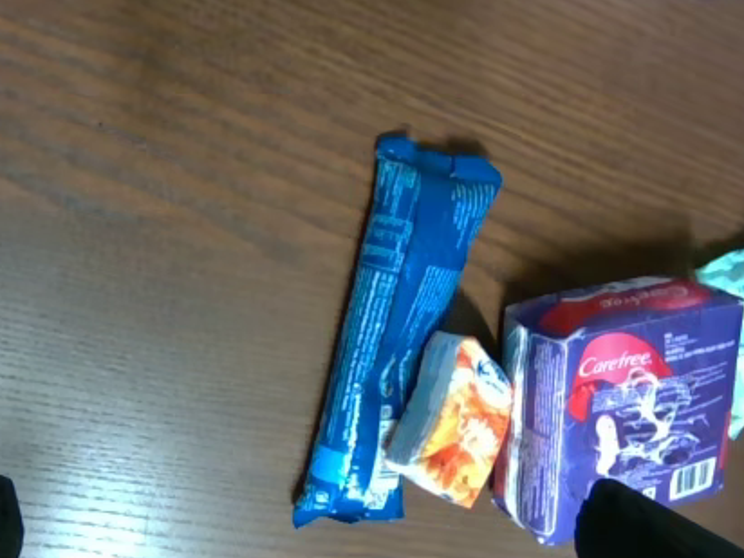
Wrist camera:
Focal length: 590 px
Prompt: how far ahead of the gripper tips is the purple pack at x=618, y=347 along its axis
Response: 17.1 centimetres.

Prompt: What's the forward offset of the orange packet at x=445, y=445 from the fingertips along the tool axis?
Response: 14.6 centimetres.

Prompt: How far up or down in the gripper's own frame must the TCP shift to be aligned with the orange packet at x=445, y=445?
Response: Down: 10.6 centimetres.

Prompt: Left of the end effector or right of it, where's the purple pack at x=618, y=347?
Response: Right.

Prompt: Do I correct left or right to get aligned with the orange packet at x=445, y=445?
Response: Right.

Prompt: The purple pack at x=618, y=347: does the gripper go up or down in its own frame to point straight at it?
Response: Down.

